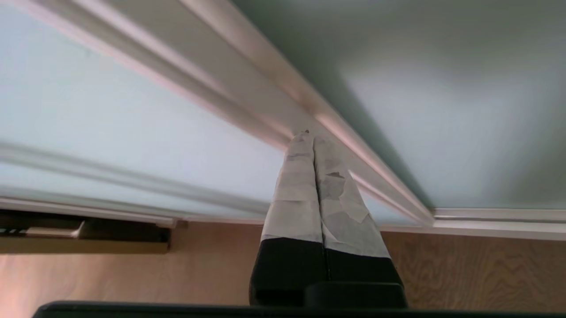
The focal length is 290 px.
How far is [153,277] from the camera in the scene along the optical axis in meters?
1.190

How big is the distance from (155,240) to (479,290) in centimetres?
109.9

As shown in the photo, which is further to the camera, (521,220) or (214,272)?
(214,272)

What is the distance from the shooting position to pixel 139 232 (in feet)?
3.817

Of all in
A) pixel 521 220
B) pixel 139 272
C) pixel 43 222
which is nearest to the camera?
pixel 521 220

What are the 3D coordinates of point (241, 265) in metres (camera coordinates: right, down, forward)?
(-0.149, 0.364, 0.983)

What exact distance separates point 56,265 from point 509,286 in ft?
7.006

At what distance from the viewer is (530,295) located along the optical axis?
585 mm

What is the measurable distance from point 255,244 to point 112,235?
0.563 metres

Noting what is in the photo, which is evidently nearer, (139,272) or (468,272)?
(468,272)

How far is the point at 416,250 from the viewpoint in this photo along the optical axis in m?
0.720

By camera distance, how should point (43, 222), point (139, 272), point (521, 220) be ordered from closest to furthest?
point (521, 220) < point (43, 222) < point (139, 272)

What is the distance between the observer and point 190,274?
1092 millimetres

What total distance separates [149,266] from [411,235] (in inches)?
42.05

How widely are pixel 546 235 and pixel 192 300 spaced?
1057 mm

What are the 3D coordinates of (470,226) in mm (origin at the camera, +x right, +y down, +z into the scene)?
(404, 144, 614)

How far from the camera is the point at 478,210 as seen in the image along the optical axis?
0.602m

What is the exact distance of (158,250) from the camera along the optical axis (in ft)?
3.739

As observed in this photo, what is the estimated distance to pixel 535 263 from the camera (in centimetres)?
59.3

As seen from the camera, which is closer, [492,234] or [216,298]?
[492,234]

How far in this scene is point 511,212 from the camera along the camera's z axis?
568 millimetres

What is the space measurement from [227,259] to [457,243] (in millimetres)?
728

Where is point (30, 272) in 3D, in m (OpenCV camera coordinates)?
(-1.621, 0.716, 1.798)
